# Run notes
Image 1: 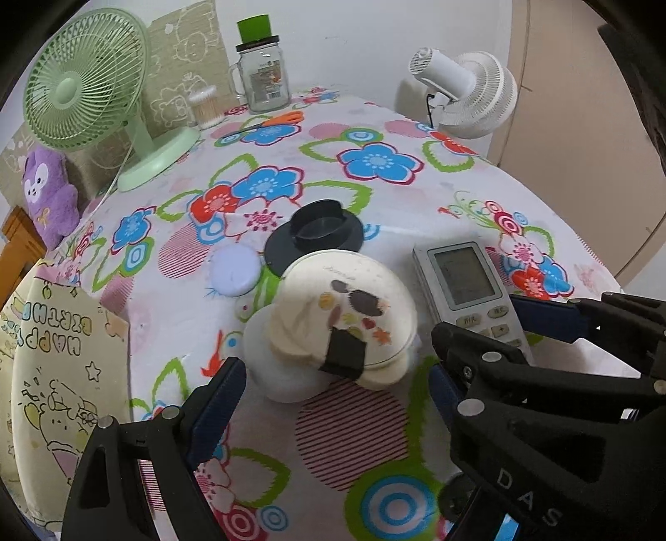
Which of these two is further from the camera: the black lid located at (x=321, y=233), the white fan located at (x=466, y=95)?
The white fan is more distant.
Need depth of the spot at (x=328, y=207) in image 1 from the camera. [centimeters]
That's 17.0 centimeters.
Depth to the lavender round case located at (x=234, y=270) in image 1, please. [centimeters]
It's about 16.0 centimeters away.
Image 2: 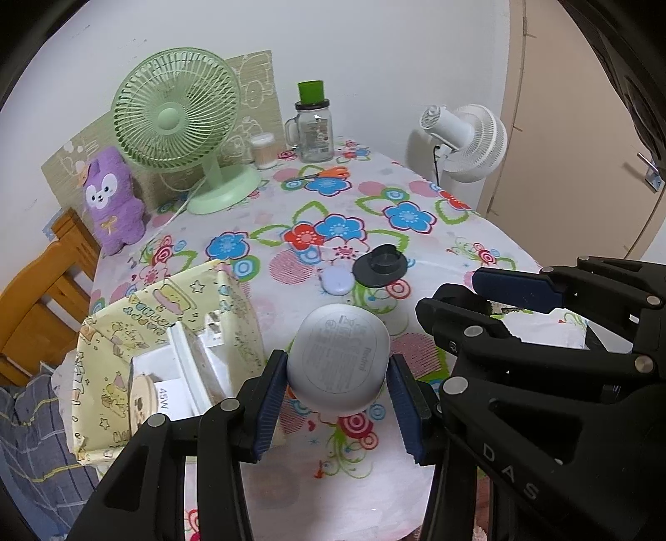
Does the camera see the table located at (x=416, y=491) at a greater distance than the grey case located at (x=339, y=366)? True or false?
True.
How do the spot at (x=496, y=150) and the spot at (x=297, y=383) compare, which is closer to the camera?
The spot at (x=297, y=383), it seems.
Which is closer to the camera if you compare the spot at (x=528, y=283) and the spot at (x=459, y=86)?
Looks like the spot at (x=528, y=283).
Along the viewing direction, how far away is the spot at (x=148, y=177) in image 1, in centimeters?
It's roughly 28.2 centimeters from the lens.
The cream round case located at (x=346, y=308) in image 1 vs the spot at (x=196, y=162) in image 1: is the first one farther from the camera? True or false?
False.
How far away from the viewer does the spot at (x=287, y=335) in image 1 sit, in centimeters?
10.9 centimeters.
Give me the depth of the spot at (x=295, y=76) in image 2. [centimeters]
It's 44.7 centimeters away.
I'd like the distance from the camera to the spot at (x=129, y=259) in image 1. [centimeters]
I'd say 19.6 centimeters.
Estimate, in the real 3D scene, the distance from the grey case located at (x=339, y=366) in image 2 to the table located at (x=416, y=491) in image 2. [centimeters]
17.2 centimeters or so.
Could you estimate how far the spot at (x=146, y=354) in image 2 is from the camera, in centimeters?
Depth: 24.6 centimeters.
